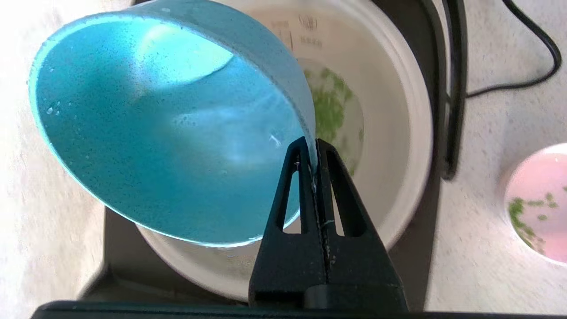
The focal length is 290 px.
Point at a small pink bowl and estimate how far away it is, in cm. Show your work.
Position in the image: (538, 204)
Opposite edges: (535, 153), (535, 251)
Apparent size = 251 - 153 = 98 px
True size: about 10.8 cm
Depth = focal length * true size / apparent size = 290 * 10.8 / 98 = 32.0 cm
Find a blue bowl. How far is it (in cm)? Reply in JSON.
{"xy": [164, 129], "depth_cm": 15.1}
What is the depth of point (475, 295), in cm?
32.6
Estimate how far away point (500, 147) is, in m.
0.316
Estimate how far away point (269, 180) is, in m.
0.155
